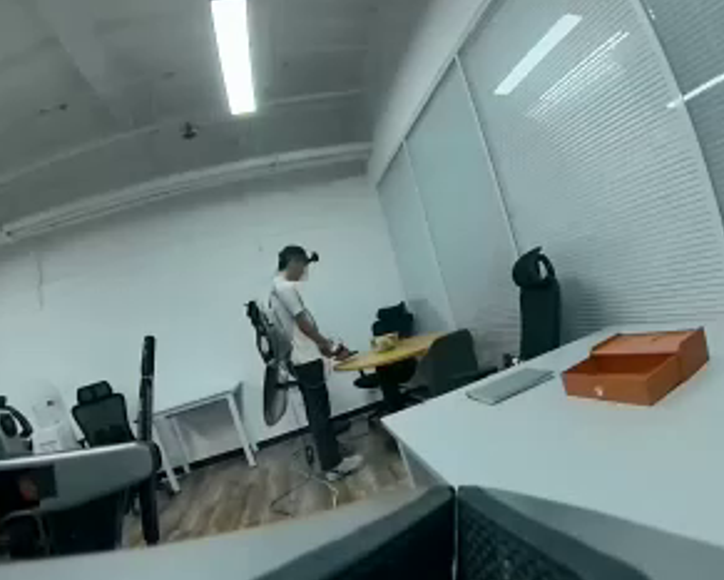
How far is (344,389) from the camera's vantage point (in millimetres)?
3918

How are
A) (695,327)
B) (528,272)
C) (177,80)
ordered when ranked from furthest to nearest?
(177,80), (528,272), (695,327)

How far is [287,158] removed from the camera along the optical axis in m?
3.745

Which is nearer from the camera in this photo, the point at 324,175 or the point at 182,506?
the point at 182,506

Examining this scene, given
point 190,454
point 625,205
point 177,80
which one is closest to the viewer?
point 625,205

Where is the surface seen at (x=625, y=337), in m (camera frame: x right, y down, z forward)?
(0.678, 0.125, 0.816)

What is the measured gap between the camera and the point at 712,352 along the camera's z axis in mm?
640

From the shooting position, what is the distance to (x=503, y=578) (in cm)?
7.4

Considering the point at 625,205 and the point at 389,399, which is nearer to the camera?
the point at 625,205

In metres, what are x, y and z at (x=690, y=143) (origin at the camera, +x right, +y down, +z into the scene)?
(0.959, -0.463, 0.815)

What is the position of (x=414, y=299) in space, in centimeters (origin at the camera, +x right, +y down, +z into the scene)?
(51.3, 10.0, 371.9)

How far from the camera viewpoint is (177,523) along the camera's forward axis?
2.453 metres

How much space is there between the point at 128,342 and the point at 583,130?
4.401m

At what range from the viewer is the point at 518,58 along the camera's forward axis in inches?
57.92

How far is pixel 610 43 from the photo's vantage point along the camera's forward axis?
99.0cm

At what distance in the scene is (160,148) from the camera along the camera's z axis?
12.940 ft

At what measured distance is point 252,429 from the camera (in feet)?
12.540

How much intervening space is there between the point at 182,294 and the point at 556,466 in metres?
4.077

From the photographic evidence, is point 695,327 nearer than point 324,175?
Yes

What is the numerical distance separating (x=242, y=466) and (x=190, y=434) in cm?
71.6

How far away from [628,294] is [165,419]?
163.66 inches

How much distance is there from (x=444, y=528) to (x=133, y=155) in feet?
15.883

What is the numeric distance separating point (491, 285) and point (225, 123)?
3468 mm
